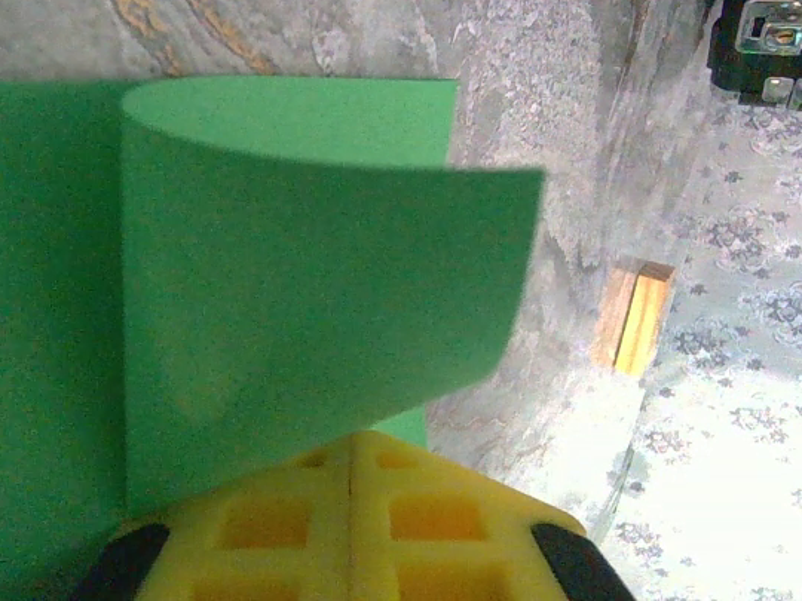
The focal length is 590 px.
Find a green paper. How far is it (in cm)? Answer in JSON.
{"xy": [324, 278], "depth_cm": 5.4}
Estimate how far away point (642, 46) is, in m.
0.193
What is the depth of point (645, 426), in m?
0.623
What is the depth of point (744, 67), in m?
0.264
